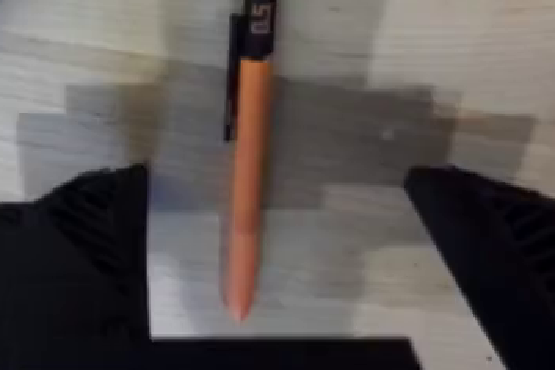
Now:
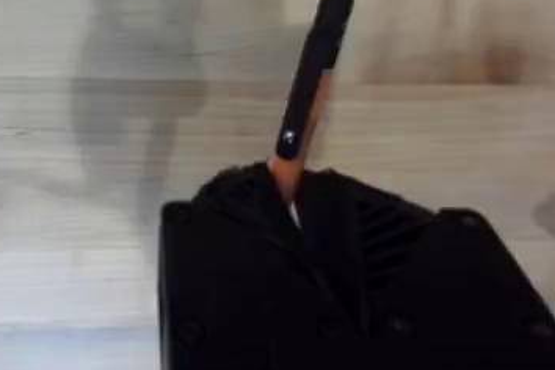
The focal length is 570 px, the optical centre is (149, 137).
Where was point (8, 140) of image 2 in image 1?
[92, 129]
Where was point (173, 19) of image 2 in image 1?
[332, 5]
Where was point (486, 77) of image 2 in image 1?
out of view
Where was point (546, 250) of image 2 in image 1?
out of view
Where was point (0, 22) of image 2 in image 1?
out of view
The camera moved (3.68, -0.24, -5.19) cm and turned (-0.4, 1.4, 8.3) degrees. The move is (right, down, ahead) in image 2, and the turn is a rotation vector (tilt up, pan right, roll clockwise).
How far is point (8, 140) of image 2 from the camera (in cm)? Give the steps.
In image 1: (92, 129)
Lens distortion: small
Corrected for the turn = (92, 129) rotated by (0.4, -1.4, -8.3) degrees = (77, 134)
Parallax in x = 77 - 8 = 69 px
Pixels from centre = 77 - 149 = -72 px
Depth = (focal length * move right - pixels from centre * move ahead) / parallax = (570 * 3.68 - (-72) * (-5.19)) / 69 = (2097.6 - 373.68) / 69 = 1723.92 / 69 = 25.0 cm
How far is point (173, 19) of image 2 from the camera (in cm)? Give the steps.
In image 1: (332, 5)
Lens distortion: small
Corrected for the turn = (332, 5) rotated by (0.4, -1.4, -8.3) degrees = (296, -22)
Parallax in x = 296 - 173 = 123 px
Pixels from centre = 296 - 149 = 147 px
Depth = (focal length * move right - pixels from centre * move ahead) / parallax = (570 * 3.68 - 147 * (-5.19)) / 123 = (2097.6 - (-762.93)) / 123 = 2860.53 / 123 = 23.3 cm
